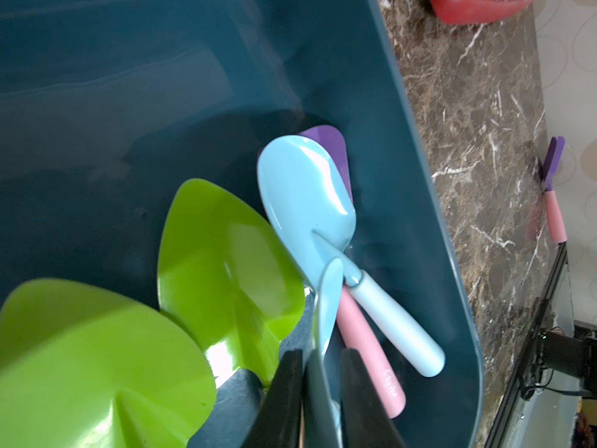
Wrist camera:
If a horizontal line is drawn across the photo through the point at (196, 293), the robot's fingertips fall below it.
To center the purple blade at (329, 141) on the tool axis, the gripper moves 0.6 cm to the right and 5.1 cm up.
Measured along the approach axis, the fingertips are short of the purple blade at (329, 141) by 10.3 cm.
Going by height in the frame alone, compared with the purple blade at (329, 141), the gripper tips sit lower.
